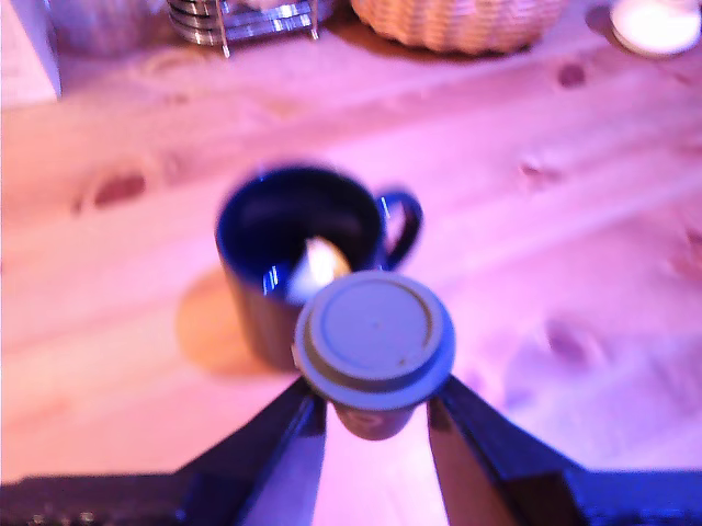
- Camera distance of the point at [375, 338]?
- approx. 11 cm
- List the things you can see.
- A dark blue mug, a small lidded cup-shaped object, gripper fingers, a woven basket, a metal wire rack and a wooden table.
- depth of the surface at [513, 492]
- approx. 7 cm
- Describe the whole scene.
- A two-fingered gripper reaches over a knotty wooden table, holding a small cup-shaped object with a greyish lid. Behind it stands a dark blue mug with something pale inside. A woven basket, a metal wire rack and a round white object sit along the far side of the table, under pinkish-purple light.
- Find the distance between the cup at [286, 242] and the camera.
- approx. 30 cm
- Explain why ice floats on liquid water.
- Ice floats because it is less dense than liquid water.
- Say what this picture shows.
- A gripper holds a small cup-shaped object with a greyish lid in front of a dark blue mug on a wooden table.
